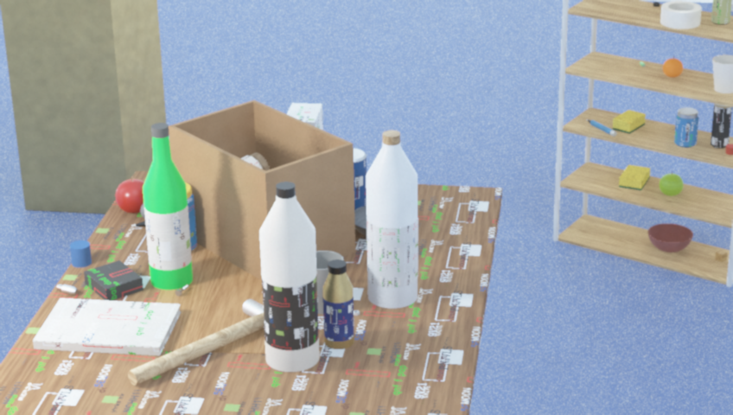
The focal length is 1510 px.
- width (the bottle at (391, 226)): 0.3 feet.
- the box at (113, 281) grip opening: 0.3 feet.
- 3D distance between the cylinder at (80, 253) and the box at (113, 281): 0.4 feet.
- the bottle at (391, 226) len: 1.0 feet.
